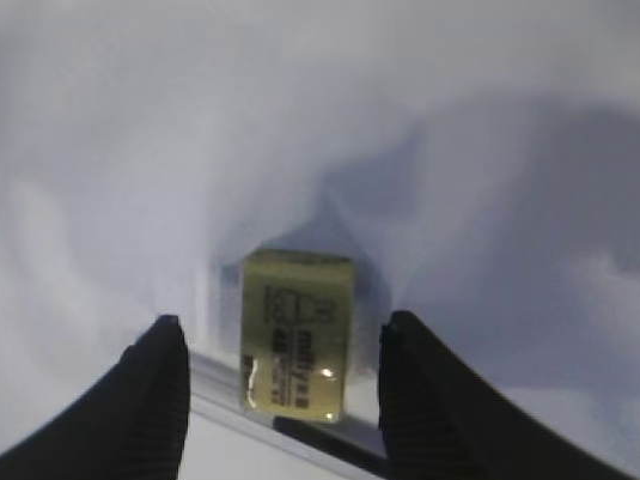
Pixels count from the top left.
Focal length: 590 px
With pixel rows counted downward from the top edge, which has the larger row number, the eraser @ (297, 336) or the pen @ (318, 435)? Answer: The pen.
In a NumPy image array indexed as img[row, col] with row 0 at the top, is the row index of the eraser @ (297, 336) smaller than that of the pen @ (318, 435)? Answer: Yes.
